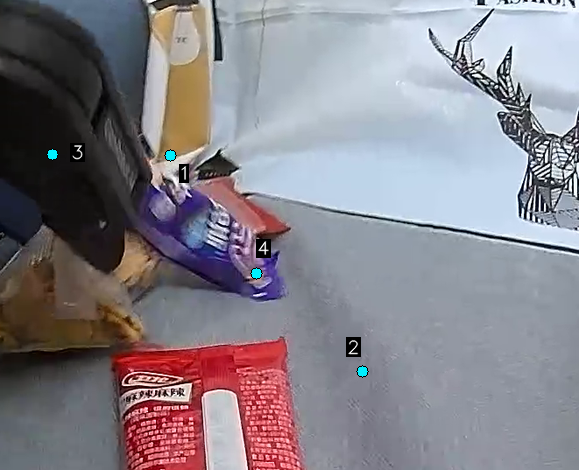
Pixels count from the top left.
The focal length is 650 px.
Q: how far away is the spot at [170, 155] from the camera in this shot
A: About 0.423 m
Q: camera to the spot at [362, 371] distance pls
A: About 0.229 m
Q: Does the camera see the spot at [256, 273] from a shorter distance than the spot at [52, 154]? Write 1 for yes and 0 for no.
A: 0
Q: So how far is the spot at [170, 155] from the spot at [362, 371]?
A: About 0.242 m
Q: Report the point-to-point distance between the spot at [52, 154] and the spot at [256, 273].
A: About 0.150 m
